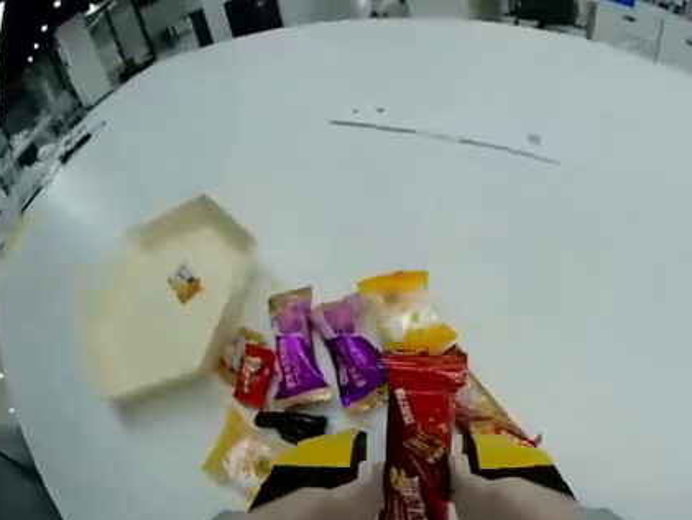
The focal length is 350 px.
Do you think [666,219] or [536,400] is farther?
[666,219]

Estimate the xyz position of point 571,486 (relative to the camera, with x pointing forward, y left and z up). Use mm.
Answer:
(139, -125, -133)

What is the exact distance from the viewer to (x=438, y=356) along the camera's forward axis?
142mm

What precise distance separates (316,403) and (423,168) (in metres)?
0.242

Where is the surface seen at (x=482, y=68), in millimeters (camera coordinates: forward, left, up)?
(480, -208, 322)

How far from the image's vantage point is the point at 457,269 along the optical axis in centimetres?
25.3

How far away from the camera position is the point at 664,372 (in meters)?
0.156

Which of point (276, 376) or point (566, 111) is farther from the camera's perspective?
point (566, 111)

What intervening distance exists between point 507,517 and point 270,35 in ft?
4.127

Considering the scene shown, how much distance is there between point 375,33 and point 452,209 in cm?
65.5

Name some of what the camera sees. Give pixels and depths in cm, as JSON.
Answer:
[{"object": "cream hexagonal tray", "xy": [148, 315], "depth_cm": 29.5}, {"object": "dark red snack bar", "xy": [418, 455], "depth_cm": 11.4}]

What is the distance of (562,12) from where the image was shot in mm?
1824

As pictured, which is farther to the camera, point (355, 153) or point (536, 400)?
point (355, 153)

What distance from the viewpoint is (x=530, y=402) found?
0.589ft

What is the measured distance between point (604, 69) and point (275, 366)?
0.713 metres

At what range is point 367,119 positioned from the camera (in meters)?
0.421

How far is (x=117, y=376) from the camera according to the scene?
25.7 cm

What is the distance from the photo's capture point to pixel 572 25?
6.187 ft
